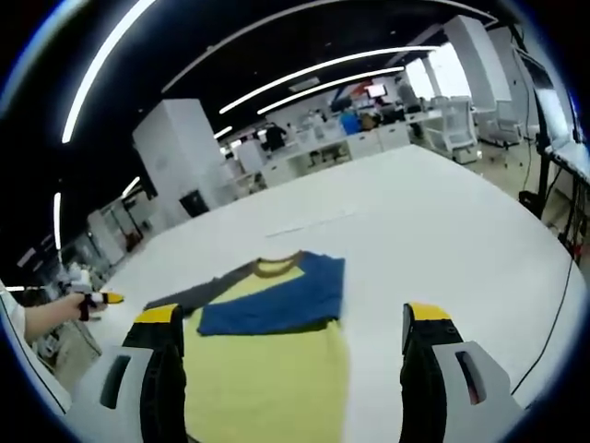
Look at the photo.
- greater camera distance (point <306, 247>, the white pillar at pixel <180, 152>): the white pillar at pixel <180, 152>
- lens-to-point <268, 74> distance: 3.73 metres
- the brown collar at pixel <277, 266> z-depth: 0.45 metres
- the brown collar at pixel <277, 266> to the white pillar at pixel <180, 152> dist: 2.96 metres
